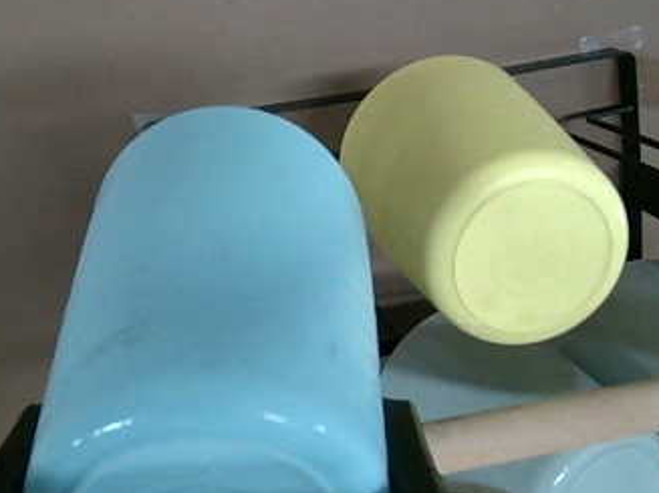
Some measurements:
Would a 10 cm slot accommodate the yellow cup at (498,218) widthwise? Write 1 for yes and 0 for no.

1

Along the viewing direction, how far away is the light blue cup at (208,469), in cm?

Roughly 11.2 cm.

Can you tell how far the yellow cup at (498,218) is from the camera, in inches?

7.8 in, roughly.

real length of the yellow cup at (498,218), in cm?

Best guess, 9.7 cm.

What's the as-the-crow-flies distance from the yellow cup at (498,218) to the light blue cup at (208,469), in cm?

Looks like 11.2 cm.

